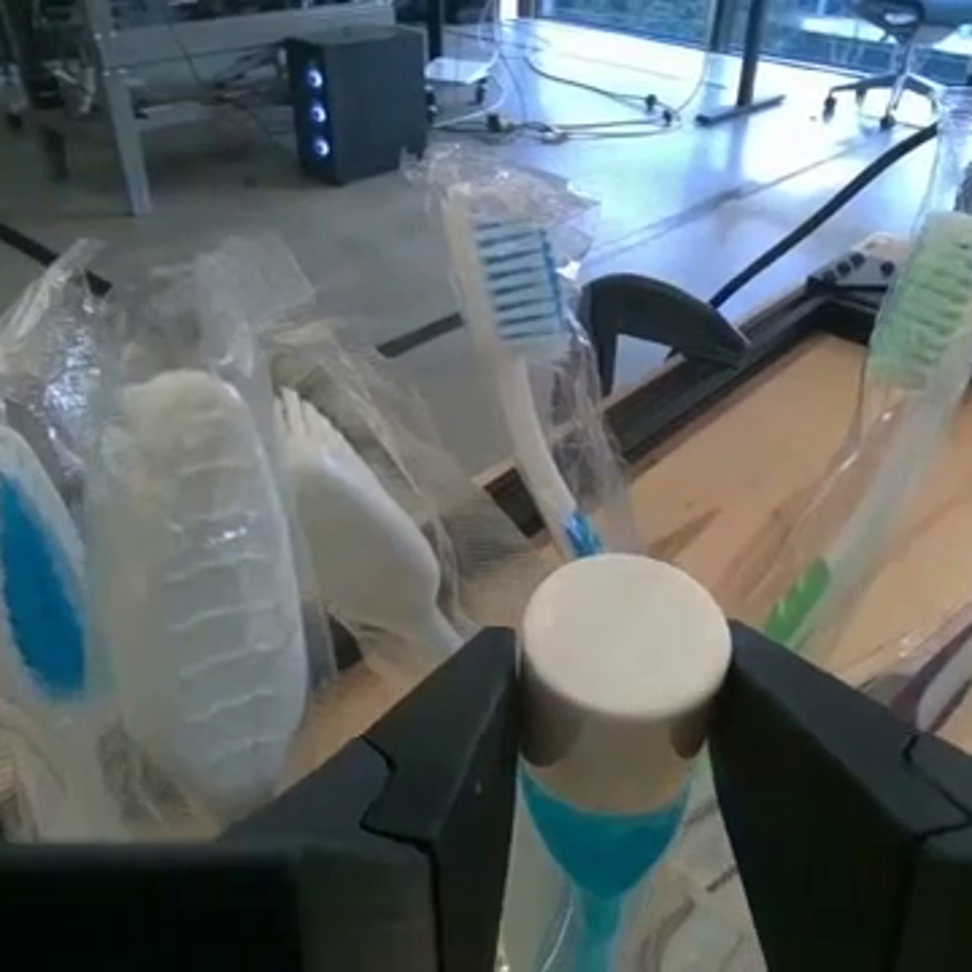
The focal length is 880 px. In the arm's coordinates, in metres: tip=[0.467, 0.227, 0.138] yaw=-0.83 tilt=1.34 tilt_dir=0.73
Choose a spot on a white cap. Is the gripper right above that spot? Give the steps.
White cap: at (619, 649)
Spot straight below the gripper: (618, 646)
Error right in the picture ≈ -0.002 m
Error up in the picture ≈ -0.016 m
Picture right, in the arm's axes = (cos(yaw), sin(yaw)) = (cos(-0.83), sin(-0.83)) = (0.675, -0.738)
Picture up, in the arm's axes = (-sin(yaw), cos(yaw)) = (0.738, 0.675)
Move = error right · picture right + error up · picture up = -0.002 · (0.675, -0.738) + (-0.016) · (0.738, 0.675) = (-0.013, -0.009) m
Goal = tip + move = (0.467, 0.227) + (-0.013, -0.009) = (0.454, 0.218) m
Distance to move = √((-0.013)² + (-0.009)²) = 0.016 m
Lined up (within 0.02 m)? 0.016 < 0.02, so yes
